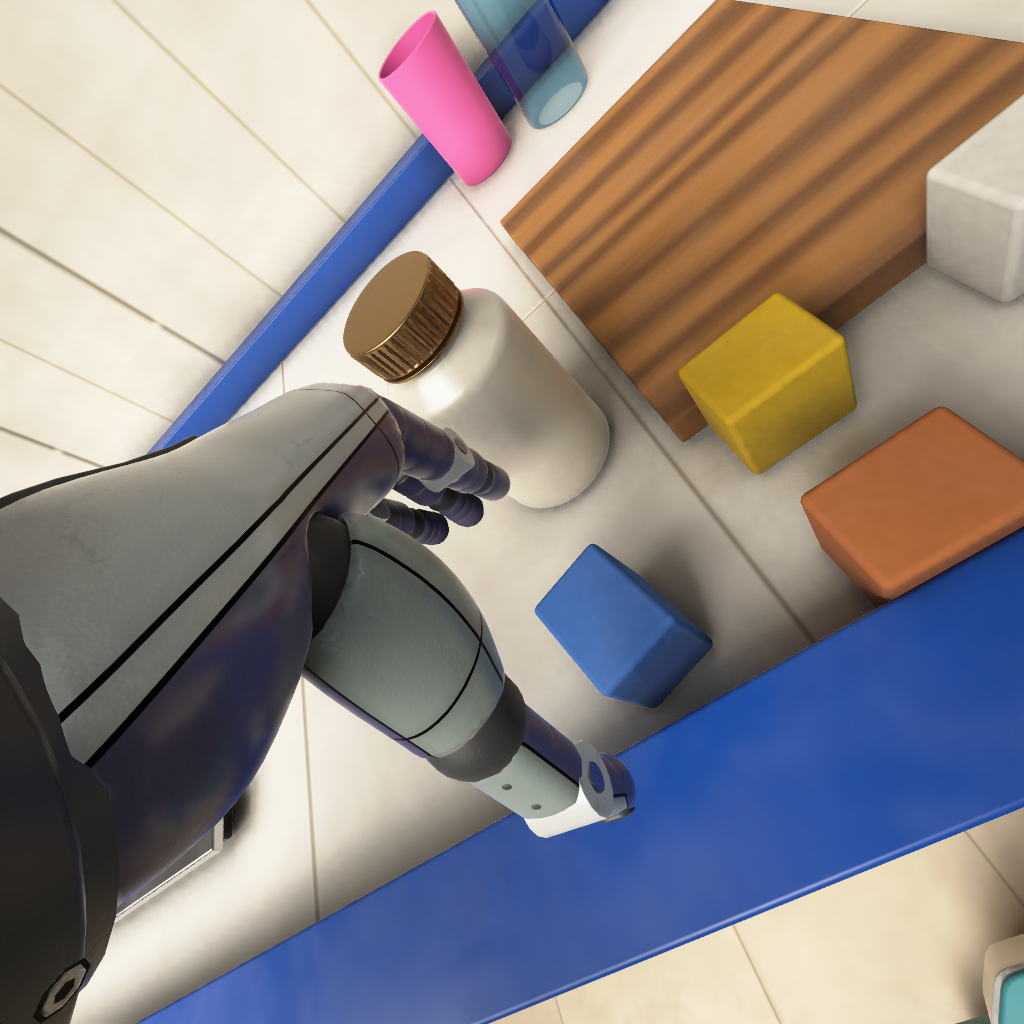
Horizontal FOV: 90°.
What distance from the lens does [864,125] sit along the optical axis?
0.822 feet

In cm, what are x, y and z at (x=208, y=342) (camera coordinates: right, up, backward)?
(-37.9, 21.2, -64.2)

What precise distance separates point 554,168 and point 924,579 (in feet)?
1.30

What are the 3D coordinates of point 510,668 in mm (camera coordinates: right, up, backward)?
(-1, -84, -275)

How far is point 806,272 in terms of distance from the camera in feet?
0.78

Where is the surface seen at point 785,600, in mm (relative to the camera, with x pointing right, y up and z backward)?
(112, -36, -209)

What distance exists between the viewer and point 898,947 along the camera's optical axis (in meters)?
0.77

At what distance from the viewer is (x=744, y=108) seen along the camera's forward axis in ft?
1.00

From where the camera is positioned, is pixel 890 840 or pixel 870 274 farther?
pixel 870 274

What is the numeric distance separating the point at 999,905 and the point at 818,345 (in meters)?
1.01

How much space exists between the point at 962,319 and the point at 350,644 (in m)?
0.27

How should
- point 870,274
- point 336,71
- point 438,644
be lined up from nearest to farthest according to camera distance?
point 438,644, point 870,274, point 336,71

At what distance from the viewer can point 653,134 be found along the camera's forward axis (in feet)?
1.14

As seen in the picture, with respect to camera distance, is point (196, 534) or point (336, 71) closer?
point (196, 534)

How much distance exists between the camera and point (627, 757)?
0.18 metres

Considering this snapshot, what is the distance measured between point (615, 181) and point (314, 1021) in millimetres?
488

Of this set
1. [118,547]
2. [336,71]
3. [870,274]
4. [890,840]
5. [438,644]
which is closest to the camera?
[118,547]

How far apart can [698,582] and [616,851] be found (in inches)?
4.46

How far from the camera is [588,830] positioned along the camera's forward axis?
0.597 ft

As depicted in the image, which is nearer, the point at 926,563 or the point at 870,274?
the point at 926,563

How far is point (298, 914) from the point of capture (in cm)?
29.7

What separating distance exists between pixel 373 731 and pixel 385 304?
0.811 ft

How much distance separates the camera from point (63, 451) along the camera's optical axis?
682 mm
